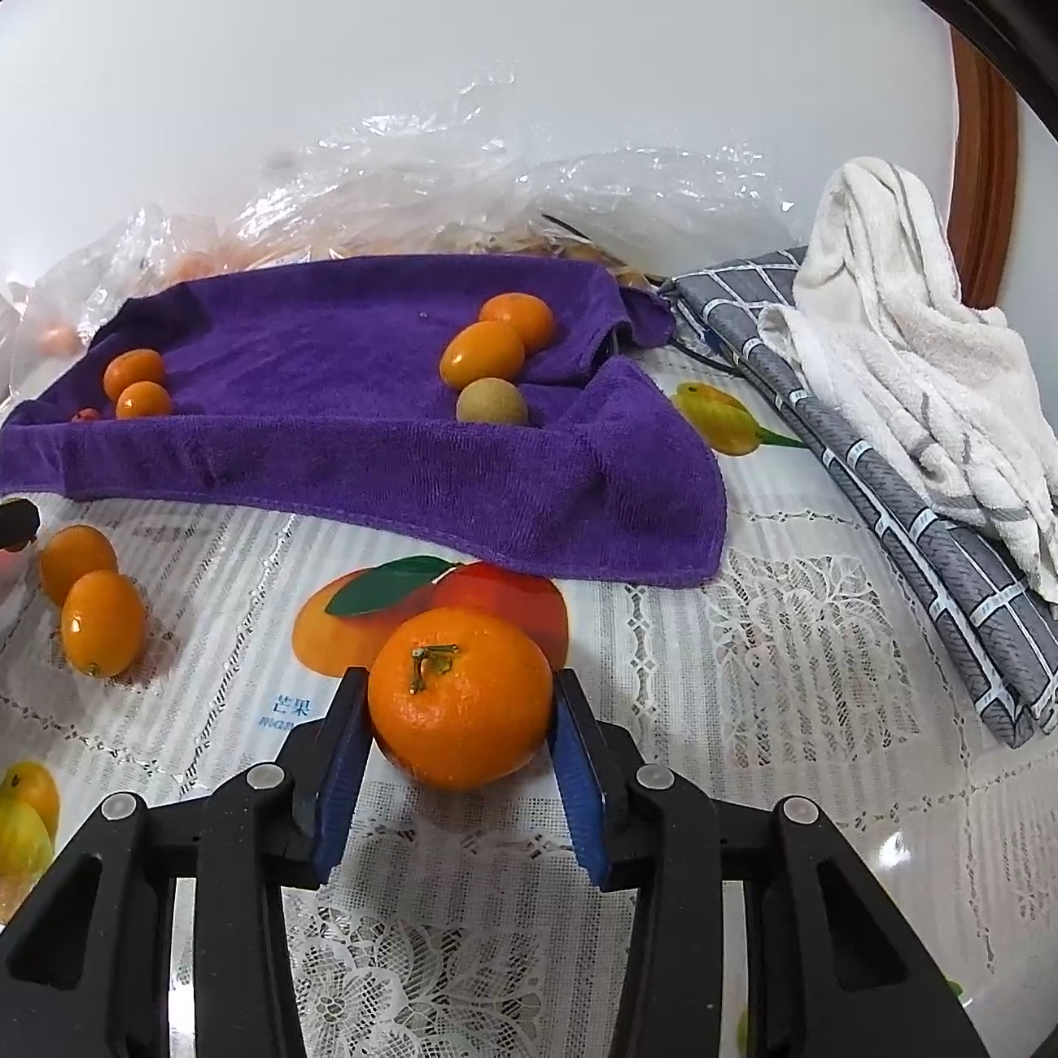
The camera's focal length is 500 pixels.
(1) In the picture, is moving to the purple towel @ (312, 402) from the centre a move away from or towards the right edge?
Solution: away from
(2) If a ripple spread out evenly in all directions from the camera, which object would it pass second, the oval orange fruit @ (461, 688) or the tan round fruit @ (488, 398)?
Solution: the tan round fruit
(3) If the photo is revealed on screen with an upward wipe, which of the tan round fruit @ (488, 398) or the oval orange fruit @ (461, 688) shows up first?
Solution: the oval orange fruit
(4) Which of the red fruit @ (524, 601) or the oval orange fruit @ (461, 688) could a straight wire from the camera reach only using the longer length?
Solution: the red fruit
